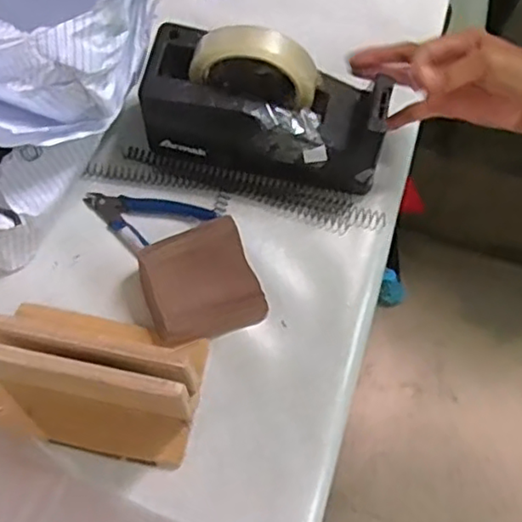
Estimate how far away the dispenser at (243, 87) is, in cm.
52.5
